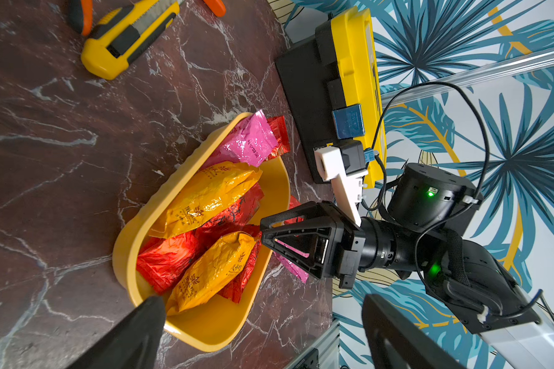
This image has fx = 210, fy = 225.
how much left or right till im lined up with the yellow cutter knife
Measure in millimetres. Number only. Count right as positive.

-131

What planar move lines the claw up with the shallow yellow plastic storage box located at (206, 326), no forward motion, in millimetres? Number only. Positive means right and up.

[-62, -144]

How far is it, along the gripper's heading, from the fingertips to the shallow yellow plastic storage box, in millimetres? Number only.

76

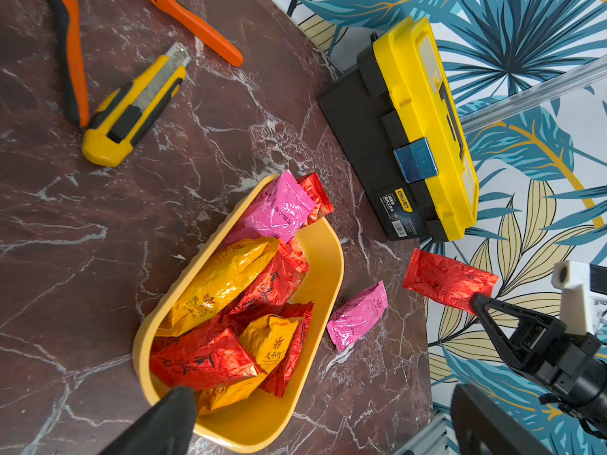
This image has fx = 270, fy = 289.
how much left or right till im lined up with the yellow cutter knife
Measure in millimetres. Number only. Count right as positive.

-174

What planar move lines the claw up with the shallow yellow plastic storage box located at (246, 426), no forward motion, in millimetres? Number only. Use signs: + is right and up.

[-72, -176]

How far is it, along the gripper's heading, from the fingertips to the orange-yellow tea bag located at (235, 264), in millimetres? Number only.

136

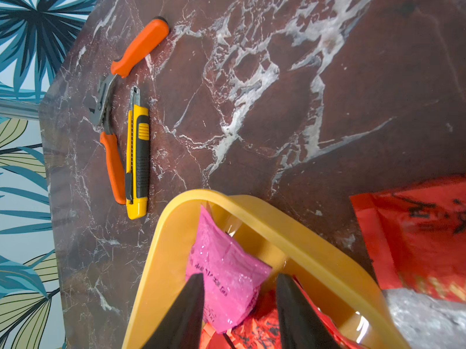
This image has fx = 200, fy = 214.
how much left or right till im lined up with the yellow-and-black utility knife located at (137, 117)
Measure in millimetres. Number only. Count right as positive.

-126

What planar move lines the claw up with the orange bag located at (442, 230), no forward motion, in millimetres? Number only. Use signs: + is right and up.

[98, 22]

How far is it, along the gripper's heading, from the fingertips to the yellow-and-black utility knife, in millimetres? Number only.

180

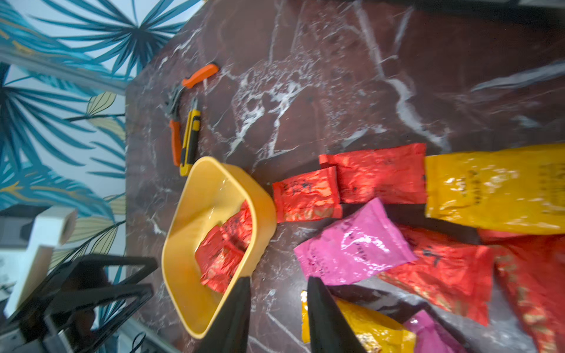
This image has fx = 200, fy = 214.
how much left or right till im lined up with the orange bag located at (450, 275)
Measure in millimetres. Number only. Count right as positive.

140

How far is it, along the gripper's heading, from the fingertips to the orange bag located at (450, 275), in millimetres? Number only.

48

